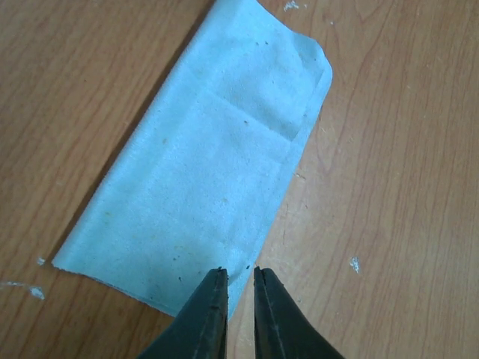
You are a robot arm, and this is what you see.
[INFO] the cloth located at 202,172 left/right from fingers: Left 1.6 cm
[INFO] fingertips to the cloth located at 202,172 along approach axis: 3.8 cm
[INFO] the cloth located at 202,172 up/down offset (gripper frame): Up 2.4 cm
